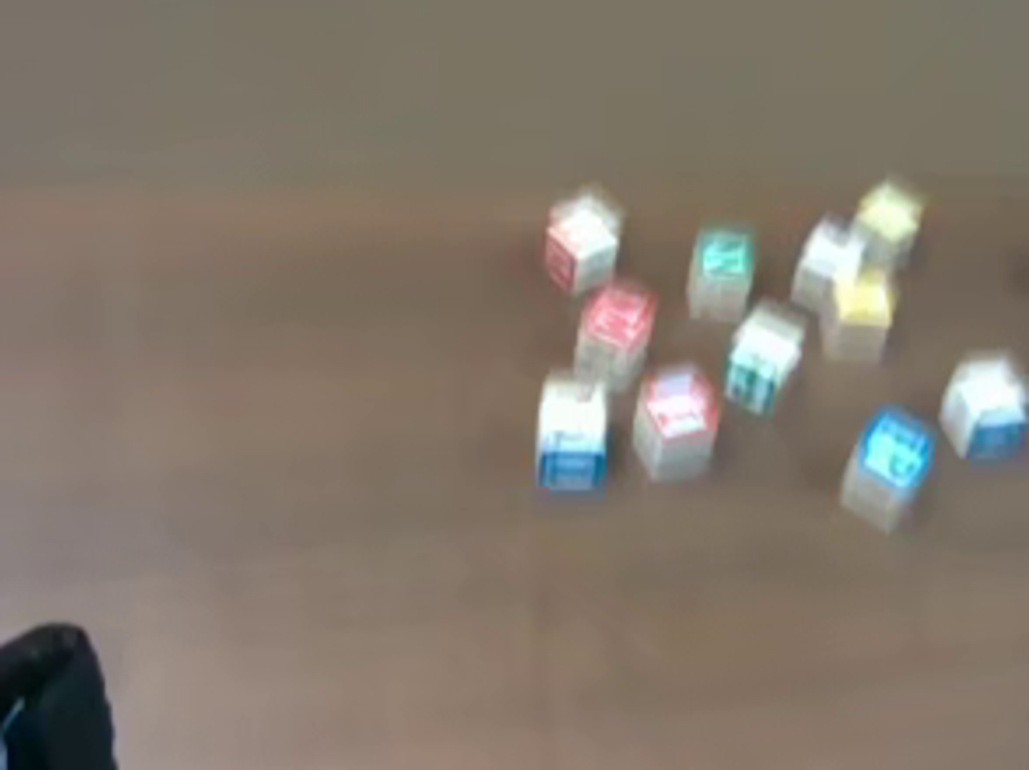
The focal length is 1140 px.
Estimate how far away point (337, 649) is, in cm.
45.0
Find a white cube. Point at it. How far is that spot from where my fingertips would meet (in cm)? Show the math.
Where the fingertips would meet: pixel (652, 682), depth: about 9.5 cm
White cube: pixel (992, 397), depth: about 57.2 cm
Forward = object depth - fingertip depth = 57.2 - 9.5 = 47.7 cm
Right of the fingertips: about 16.6 cm
Down from the fingertips: about 2.5 cm
Straight-line distance = sqrt(forward^2 + right^2 + down^2) = sqrt(47.7^2 + 16.6^2 + 2.5^2) = 50.6 cm
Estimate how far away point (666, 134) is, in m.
0.691
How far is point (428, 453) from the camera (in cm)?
53.0
